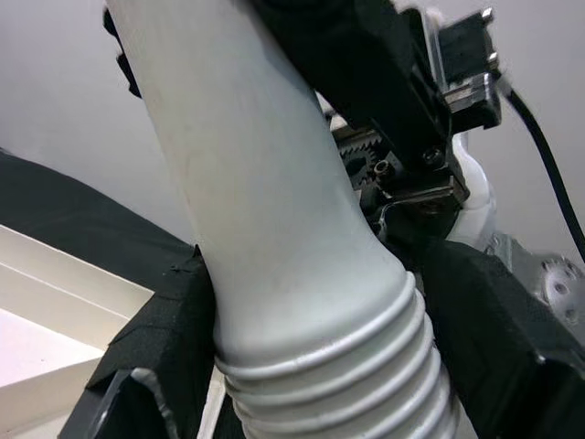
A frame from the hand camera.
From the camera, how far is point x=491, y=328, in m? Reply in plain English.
Looks like 0.067 meters.
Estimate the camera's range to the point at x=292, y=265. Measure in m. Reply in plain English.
Somewhere near 0.076 meters.
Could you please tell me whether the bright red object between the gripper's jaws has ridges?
Yes, but it's white, not red.
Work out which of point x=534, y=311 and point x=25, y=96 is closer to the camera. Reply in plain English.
That would be point x=534, y=311.
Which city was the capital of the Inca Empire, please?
It was Cusco.
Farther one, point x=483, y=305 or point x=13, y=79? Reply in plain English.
That would be point x=13, y=79.
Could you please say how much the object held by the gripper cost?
I'm sorry, but I can't tell its price from a photo.
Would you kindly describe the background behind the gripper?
There is a plain, light grey surface behind it, with some dark material at the left.
